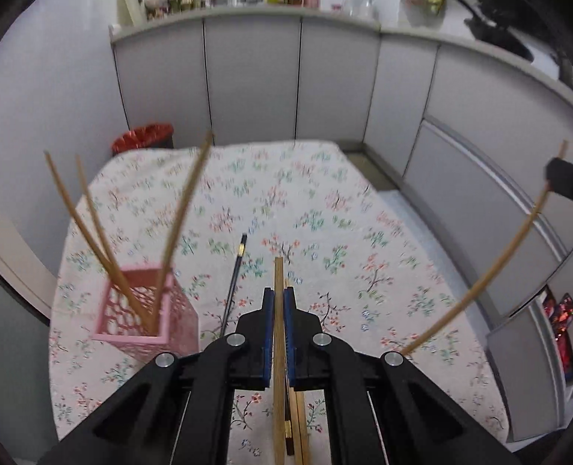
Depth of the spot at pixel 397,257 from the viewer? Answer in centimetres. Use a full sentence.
Along the camera's viewing axis, the spot at pixel 397,257 is 32.5 cm out.
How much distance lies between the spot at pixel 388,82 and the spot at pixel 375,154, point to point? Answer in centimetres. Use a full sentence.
The actual distance between the spot at pixel 388,82 and the spot at pixel 375,154 is close to 40.2 cm.
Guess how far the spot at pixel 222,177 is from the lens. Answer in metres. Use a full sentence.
Measured from the camera, the spot at pixel 222,177 is 0.441 m away.
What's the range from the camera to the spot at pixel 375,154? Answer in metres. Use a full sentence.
The distance between the lens and the spot at pixel 375,154 is 1.106 m.
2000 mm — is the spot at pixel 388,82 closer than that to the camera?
yes
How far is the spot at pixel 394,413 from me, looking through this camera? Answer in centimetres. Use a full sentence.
Along the camera's viewing axis, the spot at pixel 394,413 is 4.4 cm out.
